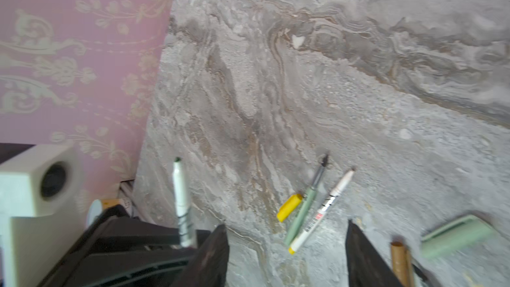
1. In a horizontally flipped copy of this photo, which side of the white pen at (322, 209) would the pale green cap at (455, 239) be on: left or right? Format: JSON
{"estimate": "left"}
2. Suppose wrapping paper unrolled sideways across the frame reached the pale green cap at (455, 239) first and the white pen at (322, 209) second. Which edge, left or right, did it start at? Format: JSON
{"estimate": "right"}
